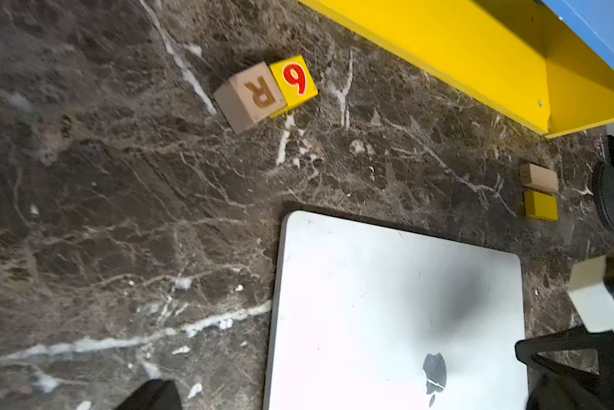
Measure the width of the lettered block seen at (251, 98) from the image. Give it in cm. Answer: 3.9 cm
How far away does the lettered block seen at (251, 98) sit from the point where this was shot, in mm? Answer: 247 mm
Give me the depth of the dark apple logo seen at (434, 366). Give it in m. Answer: 0.340 m
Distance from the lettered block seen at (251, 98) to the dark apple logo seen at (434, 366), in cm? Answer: 25.7 cm
